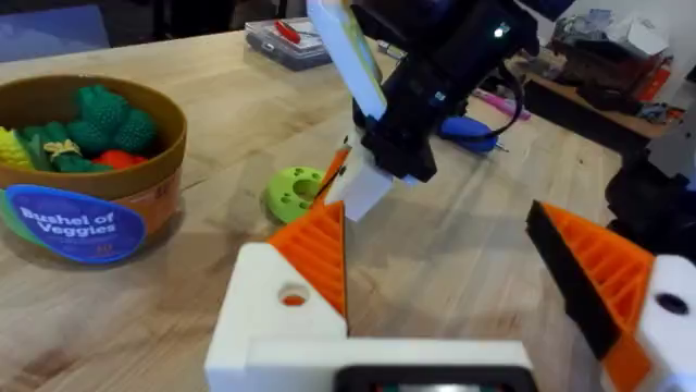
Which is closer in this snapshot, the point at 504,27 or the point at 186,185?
the point at 504,27

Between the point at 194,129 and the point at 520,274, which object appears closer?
the point at 520,274

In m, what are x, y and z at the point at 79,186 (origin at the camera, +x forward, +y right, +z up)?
(0.247, -0.165, 0.008)

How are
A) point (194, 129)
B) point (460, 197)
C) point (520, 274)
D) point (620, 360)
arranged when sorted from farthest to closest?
point (460, 197) → point (194, 129) → point (520, 274) → point (620, 360)

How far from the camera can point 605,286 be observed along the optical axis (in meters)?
0.117

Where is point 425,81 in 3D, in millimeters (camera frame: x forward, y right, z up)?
(284, 58, 85)

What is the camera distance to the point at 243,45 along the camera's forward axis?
749 millimetres

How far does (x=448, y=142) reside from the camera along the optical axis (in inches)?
26.10

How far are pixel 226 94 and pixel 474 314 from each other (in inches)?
17.69

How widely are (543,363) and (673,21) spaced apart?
2.142 meters

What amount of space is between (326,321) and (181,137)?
23.6cm

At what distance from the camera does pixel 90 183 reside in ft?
0.814

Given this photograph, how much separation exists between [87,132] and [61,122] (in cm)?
4.8

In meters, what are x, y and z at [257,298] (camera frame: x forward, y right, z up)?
(0.111, -0.025, -0.028)

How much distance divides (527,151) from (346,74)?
553mm

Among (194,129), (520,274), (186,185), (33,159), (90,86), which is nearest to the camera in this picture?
(33,159)

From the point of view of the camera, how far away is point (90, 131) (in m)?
0.309

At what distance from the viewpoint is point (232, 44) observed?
0.739m

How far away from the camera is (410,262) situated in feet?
1.338

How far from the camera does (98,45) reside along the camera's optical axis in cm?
146.7

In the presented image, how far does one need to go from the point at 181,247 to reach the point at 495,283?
0.314m

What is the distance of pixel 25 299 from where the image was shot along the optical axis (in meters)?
0.274

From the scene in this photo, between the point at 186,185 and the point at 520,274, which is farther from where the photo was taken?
the point at 520,274
